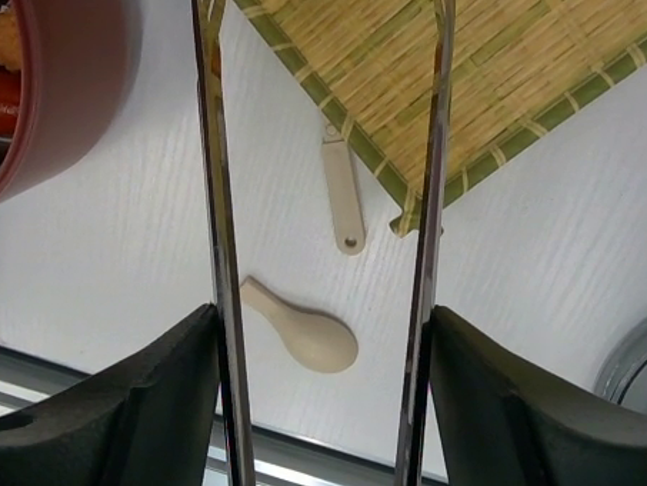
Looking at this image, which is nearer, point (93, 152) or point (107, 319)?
point (93, 152)

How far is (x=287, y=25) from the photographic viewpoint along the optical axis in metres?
0.245

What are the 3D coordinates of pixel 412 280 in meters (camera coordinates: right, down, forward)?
(0.046, 0.020, 0.290)

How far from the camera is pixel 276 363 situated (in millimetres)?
319

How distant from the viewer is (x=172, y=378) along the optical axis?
0.103 meters

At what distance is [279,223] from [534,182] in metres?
0.127

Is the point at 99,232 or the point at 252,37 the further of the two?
the point at 99,232

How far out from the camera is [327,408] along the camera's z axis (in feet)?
1.071

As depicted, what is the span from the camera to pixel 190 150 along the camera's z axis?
10.96 inches

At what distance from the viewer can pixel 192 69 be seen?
26.4 centimetres

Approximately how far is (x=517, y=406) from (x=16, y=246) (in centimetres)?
30.2

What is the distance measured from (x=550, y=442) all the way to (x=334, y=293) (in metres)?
0.232

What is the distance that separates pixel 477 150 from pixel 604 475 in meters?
0.210

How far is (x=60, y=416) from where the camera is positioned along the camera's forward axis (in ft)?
0.257

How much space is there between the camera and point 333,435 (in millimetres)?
334

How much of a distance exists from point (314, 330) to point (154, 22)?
0.173m

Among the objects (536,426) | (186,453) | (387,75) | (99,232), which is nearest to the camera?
(536,426)

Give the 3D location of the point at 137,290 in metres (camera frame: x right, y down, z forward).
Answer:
(-0.103, 0.027, 0.311)

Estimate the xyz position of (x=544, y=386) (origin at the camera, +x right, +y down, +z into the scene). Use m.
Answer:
(0.036, 0.024, 0.091)

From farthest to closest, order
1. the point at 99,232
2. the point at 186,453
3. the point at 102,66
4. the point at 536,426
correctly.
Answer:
the point at 99,232 → the point at 102,66 → the point at 186,453 → the point at 536,426

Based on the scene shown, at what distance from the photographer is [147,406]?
8.9cm

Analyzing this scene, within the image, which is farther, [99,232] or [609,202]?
[99,232]
